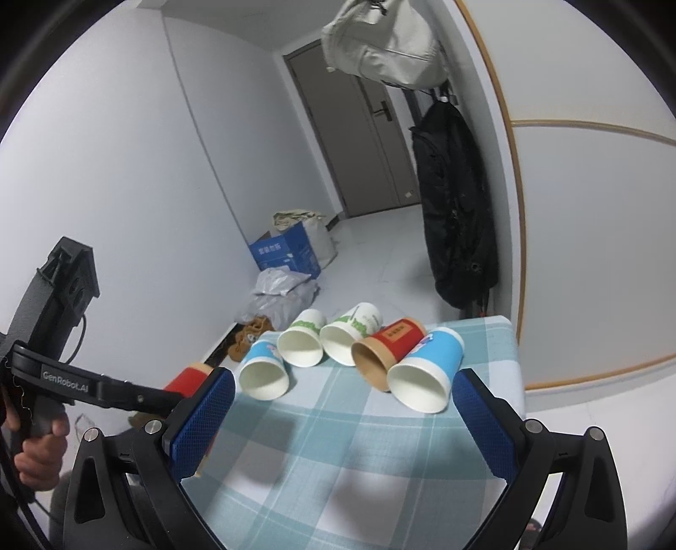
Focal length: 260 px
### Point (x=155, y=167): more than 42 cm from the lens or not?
yes

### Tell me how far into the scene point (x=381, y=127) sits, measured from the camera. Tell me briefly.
The distance between the lens and point (x=381, y=127) is 210.4 cm.

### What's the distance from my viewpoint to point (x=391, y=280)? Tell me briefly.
By my estimate, point (x=391, y=280) is 138.4 cm from the camera.

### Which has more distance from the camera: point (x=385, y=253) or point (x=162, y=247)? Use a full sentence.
Of point (x=162, y=247) and point (x=385, y=253), the more remote from the camera is point (x=385, y=253).

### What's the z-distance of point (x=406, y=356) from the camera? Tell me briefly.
The photo places point (x=406, y=356) at a depth of 26.5 cm.

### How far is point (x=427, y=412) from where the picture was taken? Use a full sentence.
In this image, the depth of point (x=427, y=412) is roughly 25.5 cm.

